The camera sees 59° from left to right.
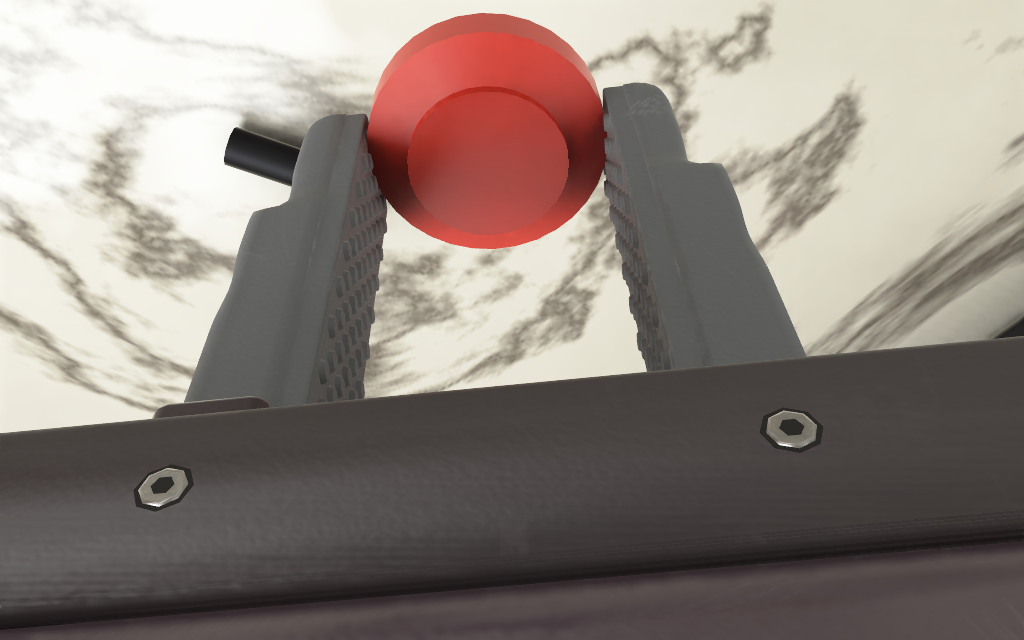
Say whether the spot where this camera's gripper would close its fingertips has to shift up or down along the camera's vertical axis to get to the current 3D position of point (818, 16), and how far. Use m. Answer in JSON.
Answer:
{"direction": "up", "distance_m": 0.058}

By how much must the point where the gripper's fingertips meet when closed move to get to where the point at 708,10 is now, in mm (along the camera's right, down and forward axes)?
(60, -59, 100)

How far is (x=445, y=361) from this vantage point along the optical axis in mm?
341

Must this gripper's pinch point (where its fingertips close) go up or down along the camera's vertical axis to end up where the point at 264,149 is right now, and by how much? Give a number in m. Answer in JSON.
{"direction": "up", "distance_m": 0.021}

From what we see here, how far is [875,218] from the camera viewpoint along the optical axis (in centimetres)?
30.7

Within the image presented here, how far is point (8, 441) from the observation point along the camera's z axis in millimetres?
80

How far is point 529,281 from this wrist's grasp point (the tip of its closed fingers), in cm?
15.9

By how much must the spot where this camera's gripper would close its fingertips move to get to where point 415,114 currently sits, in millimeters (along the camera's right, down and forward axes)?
(-11, -3, -17)

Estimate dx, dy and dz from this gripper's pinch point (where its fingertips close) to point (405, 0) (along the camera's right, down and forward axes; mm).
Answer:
(-26, -60, 96)

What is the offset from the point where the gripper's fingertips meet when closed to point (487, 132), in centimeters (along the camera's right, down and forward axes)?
(0.0, 0.0, -1.8)

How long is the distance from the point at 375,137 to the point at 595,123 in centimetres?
3.6

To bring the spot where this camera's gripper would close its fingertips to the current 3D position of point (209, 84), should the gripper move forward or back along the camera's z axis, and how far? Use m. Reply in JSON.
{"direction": "forward", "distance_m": 0.109}

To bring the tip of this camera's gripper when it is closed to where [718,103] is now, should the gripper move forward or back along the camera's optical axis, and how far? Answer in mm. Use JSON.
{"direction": "forward", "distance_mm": 118}

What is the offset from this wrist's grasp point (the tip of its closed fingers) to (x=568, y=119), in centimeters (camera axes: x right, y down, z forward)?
(1.3, -0.2, -1.5)

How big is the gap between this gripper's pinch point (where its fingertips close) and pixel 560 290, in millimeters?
164

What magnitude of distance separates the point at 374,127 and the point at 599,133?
37 millimetres

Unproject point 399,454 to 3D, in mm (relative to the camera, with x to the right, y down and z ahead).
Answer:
(-9, 11, 74)

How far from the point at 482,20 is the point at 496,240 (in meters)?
0.04

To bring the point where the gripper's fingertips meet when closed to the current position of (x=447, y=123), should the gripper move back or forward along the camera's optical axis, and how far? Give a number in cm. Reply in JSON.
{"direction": "back", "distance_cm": 1.9}

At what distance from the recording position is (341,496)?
0.07m
